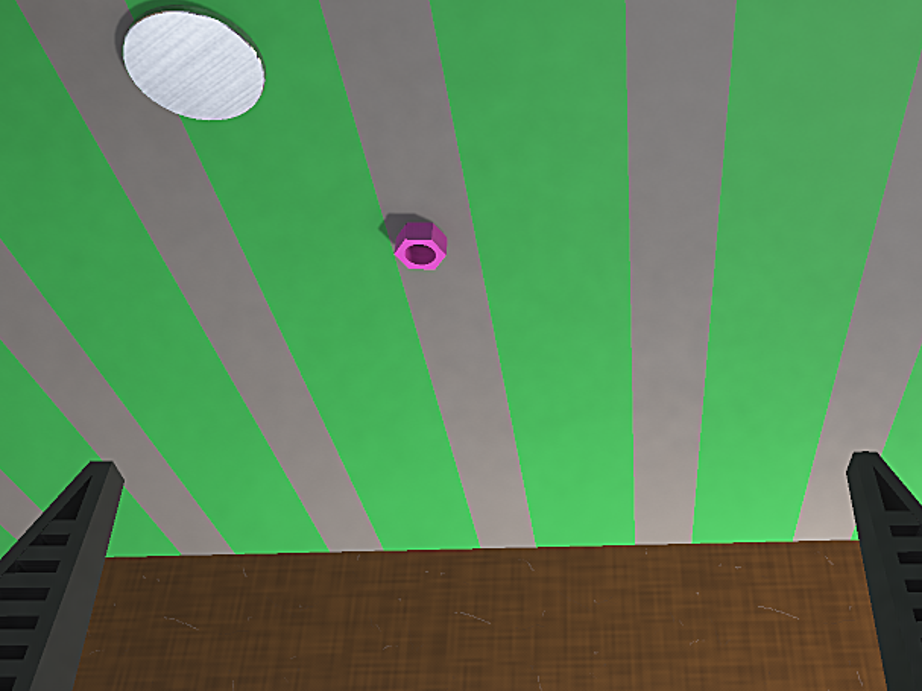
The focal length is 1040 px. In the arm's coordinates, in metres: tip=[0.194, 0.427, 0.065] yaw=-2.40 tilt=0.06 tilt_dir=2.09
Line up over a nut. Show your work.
Nut: pixel (418, 252)
Going straight down, the gripper lands at: (502, 43)
Offset right in the image ≈ -0.021 m
Offset up in the image ≈ -0.054 m
Image right, in the arm's axes = (cos(yaw), sin(yaw)) = (cos(-2.40), sin(-2.40)) = (-0.737, -0.675)
Image up, in the arm's axes = (-sin(yaw), cos(yaw)) = (0.675, -0.737)
Move = offset right × image right + offset up × image up = -0.021 × (-0.737, -0.675) + (-0.054) × (0.675, -0.737) = (-0.021, 0.054) m
New position = tip + move = (0.194, 0.427) + (-0.021, 0.054) = (0.173, 0.481) m
Distance to move = √((-0.021)² + 0.054²) = 0.058 m
Already lined up (within 0.02 m)? 0.058 ≥ 0.02, so no
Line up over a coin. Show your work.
Coin: pixel (195, 63)
Going straight down, the gripper lands at: (502, 43)
Offset right in the image ≈ -0.055 m
Offset up in the image ≈ -0.001 m
Image right, in the arm's axes = (cos(yaw), sin(yaw)) = (cos(-2.40), sin(-2.40)) = (-0.737, -0.675)
Image up, in the arm's axes = (-sin(yaw), cos(yaw)) = (0.675, -0.737)
Move = offset right × image right + offset up × image up = -0.055 × (-0.737, -0.675) + (-0.001) × (0.675, -0.737) = (0.040, 0.038) m
New position = tip + move = (0.194, 0.427) + (0.040, 0.038) = (0.234, 0.465) m
Distance to move = √(0.040² + 0.038²) = 0.055 m
Already lined up (within 0.02 m)? 0.055 ≥ 0.02, so no
